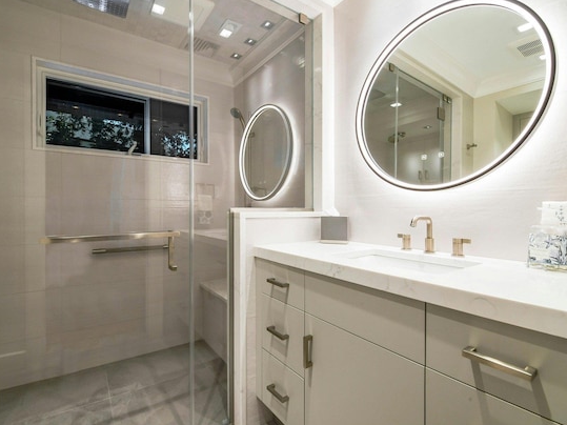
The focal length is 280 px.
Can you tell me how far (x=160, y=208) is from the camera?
1.48 meters

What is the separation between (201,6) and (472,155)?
154 cm

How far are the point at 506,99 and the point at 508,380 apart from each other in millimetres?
1014

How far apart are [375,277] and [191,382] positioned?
1.19 meters

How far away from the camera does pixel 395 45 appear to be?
4.80 feet

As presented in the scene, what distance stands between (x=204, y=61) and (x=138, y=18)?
0.41 meters

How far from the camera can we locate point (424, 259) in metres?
1.19

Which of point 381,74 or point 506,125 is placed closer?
point 506,125

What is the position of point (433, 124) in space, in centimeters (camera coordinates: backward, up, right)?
(-133, 41, 69)

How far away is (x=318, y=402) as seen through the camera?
3.37 feet

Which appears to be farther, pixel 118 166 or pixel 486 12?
pixel 118 166

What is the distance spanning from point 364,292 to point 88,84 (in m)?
1.64

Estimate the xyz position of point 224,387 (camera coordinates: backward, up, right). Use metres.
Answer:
(-1.44, -0.93, -0.32)

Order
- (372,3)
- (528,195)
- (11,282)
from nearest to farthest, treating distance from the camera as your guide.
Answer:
1. (528,195)
2. (11,282)
3. (372,3)

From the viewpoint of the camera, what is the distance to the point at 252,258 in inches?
53.7

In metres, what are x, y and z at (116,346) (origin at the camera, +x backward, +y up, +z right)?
(-1.43, -0.73, -0.91)

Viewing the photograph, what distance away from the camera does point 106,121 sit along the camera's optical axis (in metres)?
1.40

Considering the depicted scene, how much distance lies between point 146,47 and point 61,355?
1687 millimetres

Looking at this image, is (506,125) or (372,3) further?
(372,3)

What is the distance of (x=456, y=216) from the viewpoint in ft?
4.01

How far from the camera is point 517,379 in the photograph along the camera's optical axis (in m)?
0.59

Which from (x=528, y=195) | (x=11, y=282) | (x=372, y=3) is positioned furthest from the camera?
(x=372, y=3)

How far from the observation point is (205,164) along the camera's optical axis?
1494mm
